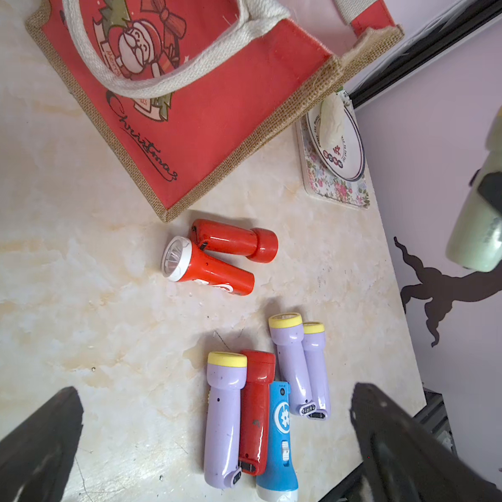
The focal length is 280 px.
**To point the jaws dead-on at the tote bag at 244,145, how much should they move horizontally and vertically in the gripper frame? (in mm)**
24 mm to the right, 51 mm up

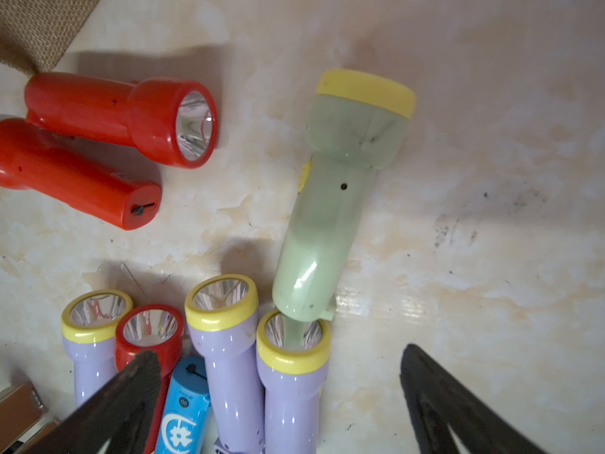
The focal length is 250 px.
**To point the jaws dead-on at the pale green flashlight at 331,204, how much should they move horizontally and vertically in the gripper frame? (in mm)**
24 mm to the right, 38 mm up

